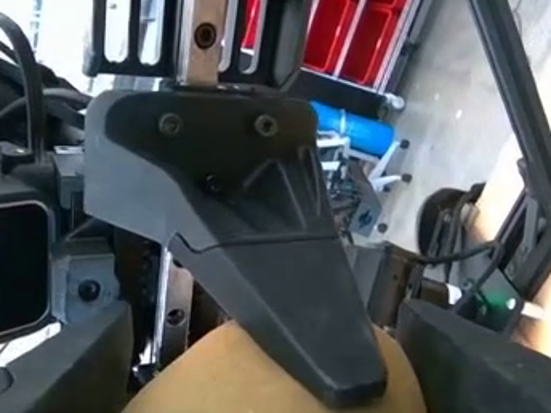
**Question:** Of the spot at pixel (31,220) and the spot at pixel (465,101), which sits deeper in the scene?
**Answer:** spot at pixel (465,101)

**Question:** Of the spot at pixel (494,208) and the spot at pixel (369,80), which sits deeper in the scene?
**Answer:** spot at pixel (369,80)

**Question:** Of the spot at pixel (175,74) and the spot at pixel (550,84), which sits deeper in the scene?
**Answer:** spot at pixel (550,84)

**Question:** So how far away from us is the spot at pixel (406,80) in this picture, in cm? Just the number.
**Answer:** 410.9

